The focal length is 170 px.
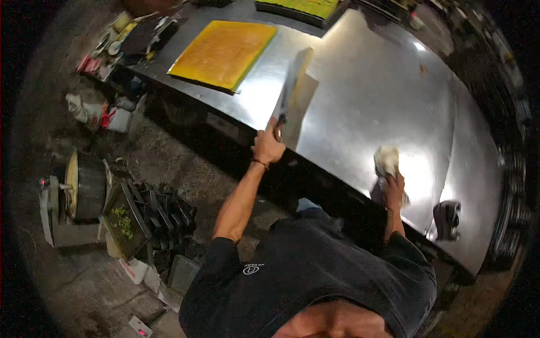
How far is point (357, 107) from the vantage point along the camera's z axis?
0.599 metres

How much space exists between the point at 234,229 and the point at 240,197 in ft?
0.255

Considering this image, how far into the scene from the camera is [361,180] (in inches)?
22.56

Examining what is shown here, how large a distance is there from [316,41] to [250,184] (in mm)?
723

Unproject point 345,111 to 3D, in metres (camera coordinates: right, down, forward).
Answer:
(0.277, -0.220, 0.601)

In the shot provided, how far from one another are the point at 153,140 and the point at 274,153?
163.8cm

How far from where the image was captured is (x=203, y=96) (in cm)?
64.6

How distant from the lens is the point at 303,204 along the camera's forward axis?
2.507 feet

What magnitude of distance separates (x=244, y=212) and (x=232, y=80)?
530 mm

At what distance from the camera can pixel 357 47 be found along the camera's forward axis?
636 millimetres

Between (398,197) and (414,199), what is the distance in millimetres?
106

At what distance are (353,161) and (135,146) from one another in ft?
6.779

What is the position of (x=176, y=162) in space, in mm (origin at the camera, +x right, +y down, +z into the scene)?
(-883, -56, 1403)

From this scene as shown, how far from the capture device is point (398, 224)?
0.423 m

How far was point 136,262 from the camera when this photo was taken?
105.3 centimetres

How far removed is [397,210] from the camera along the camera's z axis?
18.48 inches

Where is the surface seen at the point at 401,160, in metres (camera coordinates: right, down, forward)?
(0.492, -0.029, 0.534)

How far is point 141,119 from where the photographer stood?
1518 millimetres
